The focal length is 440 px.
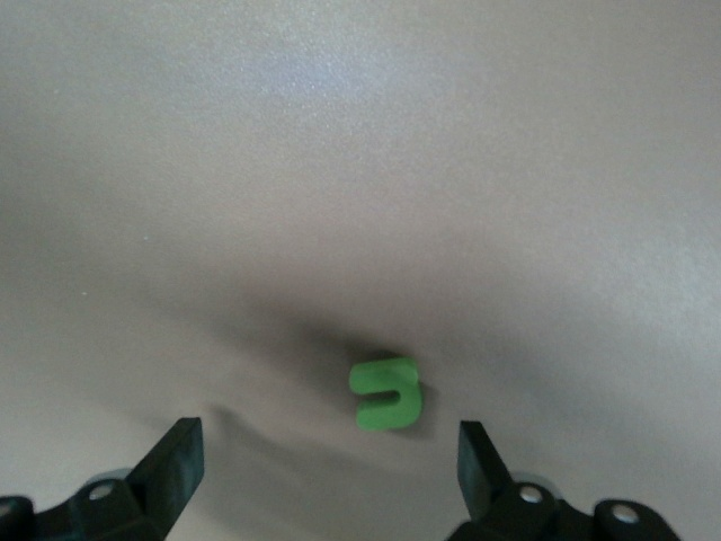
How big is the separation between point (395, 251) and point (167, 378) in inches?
3.80

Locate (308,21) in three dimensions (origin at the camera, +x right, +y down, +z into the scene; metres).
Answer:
(-0.018, -0.079, 0.137)

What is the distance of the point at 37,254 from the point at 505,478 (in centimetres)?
16.9

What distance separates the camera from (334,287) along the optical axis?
153 mm

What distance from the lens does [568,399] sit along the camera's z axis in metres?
0.159

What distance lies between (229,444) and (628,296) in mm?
155

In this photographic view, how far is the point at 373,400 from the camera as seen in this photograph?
6.21 inches

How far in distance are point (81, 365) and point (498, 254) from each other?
0.157 metres

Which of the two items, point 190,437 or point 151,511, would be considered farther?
point 190,437

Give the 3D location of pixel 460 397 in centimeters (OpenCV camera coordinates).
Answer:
(3.6, 4.6, 16.0)

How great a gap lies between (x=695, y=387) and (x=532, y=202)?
3.61 inches

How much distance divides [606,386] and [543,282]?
0.152 feet

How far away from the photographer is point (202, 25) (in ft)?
0.454

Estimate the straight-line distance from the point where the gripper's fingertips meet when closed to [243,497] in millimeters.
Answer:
46

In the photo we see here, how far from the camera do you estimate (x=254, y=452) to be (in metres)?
0.166

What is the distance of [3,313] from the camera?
0.517ft

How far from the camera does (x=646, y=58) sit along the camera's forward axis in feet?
0.449

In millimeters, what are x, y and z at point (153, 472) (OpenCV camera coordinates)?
(-56, 54, 116)

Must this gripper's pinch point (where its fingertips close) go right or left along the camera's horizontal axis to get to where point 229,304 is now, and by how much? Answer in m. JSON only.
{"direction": "left", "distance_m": 0.037}

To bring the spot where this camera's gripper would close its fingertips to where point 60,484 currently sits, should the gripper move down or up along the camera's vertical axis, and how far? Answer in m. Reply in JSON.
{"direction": "down", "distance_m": 0.024}

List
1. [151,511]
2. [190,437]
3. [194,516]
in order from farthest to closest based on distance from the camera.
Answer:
[194,516], [190,437], [151,511]

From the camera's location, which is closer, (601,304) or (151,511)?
(151,511)

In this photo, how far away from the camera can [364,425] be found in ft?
0.503

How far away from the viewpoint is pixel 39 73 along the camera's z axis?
14.2 centimetres

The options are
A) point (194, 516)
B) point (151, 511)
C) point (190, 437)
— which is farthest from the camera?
point (194, 516)

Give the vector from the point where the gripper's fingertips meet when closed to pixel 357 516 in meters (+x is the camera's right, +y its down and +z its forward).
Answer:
(0.009, 0.036, 0.006)
